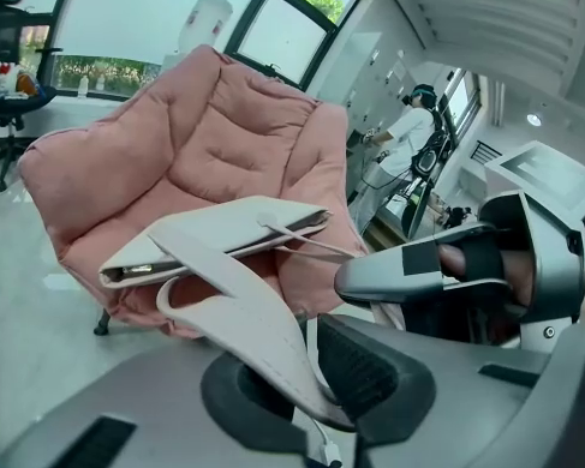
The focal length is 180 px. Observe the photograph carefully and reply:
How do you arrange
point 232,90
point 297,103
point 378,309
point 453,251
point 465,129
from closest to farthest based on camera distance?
point 453,251 < point 378,309 < point 232,90 < point 297,103 < point 465,129

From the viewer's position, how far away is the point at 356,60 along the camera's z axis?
3.913 feet

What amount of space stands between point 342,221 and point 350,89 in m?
1.620

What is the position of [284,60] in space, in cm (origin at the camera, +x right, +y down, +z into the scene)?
(-13.7, -182.7, 147.0)

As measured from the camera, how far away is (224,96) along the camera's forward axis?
0.514 m

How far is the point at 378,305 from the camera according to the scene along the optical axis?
0.349 ft

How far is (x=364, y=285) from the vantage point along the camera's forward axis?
0.107 metres

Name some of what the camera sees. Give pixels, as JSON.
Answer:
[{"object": "bag", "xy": [221, 239]}, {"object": "strap", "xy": [244, 317]}]

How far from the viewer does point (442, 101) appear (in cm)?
277.6

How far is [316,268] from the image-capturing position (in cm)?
28.9

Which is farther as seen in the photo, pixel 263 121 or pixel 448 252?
pixel 263 121

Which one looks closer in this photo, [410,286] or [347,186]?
[410,286]

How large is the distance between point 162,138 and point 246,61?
170.2cm

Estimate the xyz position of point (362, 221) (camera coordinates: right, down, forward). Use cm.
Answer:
(56.5, -10.1, 140.6)

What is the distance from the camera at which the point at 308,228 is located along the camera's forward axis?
1.013 feet

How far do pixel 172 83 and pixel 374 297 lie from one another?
682 millimetres

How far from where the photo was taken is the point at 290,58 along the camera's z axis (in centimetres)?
147.2

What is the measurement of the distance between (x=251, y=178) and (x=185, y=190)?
0.680 ft
